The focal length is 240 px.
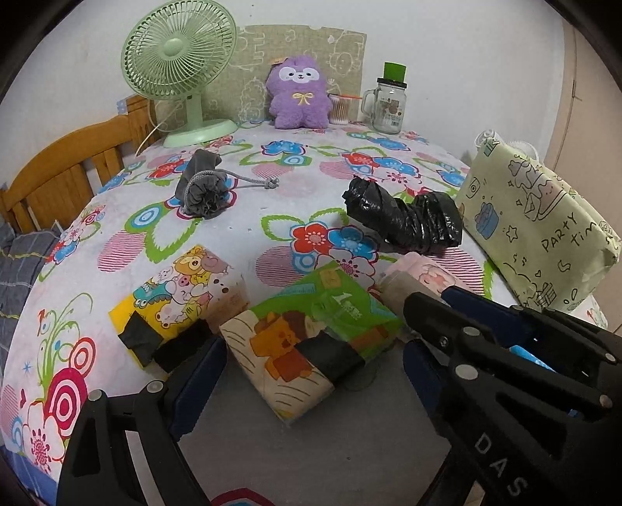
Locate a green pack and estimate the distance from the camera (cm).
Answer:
(311, 331), 10.1 cm

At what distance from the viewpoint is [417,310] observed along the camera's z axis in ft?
0.34

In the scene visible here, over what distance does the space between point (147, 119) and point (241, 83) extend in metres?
0.26

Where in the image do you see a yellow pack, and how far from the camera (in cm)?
(183, 296), 11.1 cm

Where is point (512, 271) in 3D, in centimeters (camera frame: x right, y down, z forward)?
(16.9, 0.0, 15.2)

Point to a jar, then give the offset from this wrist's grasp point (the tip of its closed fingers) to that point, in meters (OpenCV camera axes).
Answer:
(389, 105), offset (0.176, -0.421, 0.308)

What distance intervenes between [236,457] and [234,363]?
50 millimetres

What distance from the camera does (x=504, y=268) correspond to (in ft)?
0.53

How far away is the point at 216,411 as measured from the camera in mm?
94

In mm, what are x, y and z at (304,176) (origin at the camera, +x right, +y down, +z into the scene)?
(-10, -113, 266)

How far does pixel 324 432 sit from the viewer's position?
0.09 m

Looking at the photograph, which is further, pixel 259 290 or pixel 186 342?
pixel 259 290

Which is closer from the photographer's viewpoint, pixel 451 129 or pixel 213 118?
pixel 213 118

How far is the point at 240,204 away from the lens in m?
0.22

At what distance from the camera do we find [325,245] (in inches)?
7.08

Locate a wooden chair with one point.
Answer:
(66, 175)

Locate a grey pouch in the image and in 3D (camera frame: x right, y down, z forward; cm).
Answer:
(202, 191), at (-9.4, -6.8, 17.9)

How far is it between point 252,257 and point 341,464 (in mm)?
141

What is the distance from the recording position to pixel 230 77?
42.9 cm

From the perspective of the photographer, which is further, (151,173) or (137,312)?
(151,173)

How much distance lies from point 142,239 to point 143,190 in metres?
0.12

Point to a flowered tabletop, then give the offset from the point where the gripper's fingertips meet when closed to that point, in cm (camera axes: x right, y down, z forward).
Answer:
[296,187], offset (-1.8, -12.5, 11.4)

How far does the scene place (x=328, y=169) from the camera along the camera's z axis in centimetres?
28.5
